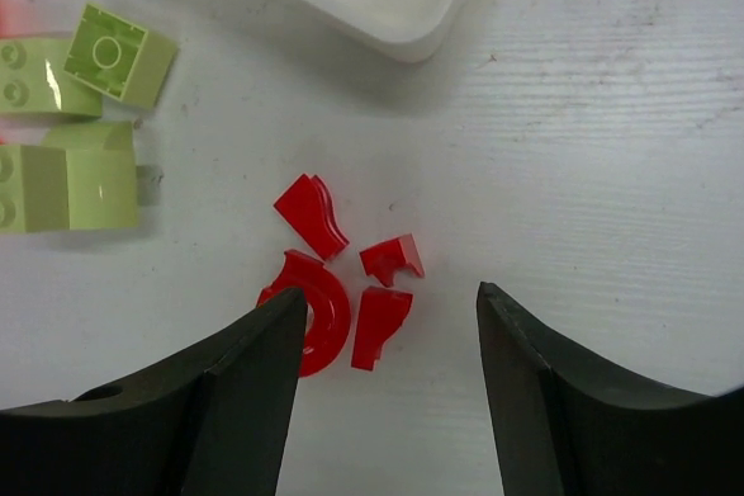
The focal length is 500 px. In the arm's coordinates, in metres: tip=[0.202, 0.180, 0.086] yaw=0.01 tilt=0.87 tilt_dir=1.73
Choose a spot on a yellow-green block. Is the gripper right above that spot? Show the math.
Yellow-green block: at (32, 170)
Going straight down, the gripper lands at: (420, 274)
Error right in the image ~ -0.133 m
Error up in the image ~ 0.042 m
Image right, in the arm's axes = (cos(yaw), sin(yaw)) = (cos(0.01), sin(0.01)) = (1.000, 0.010)
Image up, in the arm's axes = (-sin(yaw), cos(yaw)) = (-0.010, 1.000)
Move = error right * image right + error up * image up = -0.133 * (1.000, 0.010) + 0.042 * (-0.010, 1.000) = (-0.133, 0.041) m
Target = tip + move = (0.202, 0.180) + (-0.133, 0.041) = (0.069, 0.221) m
Length of the move = sqrt((-0.133)**2 + 0.041**2) = 0.139 m
Lined up (within 0.02 m)? 0.139 >= 0.02, so no
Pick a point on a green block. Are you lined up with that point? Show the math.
Green block: at (122, 58)
Going straight down, the gripper lands at: (420, 274)
Error right in the image ~ -0.118 m
Error up in the image ~ 0.090 m
Image right, in the arm's axes = (cos(yaw), sin(yaw)) = (cos(0.01), sin(0.01)) = (1.000, 0.010)
Image up, in the arm's axes = (-sin(yaw), cos(yaw)) = (-0.010, 1.000)
Move = error right * image right + error up * image up = -0.118 * (1.000, 0.010) + 0.090 * (-0.010, 1.000) = (-0.119, 0.089) m
Target = tip + move = (0.202, 0.180) + (-0.119, 0.089) = (0.083, 0.269) m
Length of the move = sqrt((-0.119)**2 + 0.089**2) = 0.149 m
Lined up (within 0.02 m)? 0.149 >= 0.02, so no
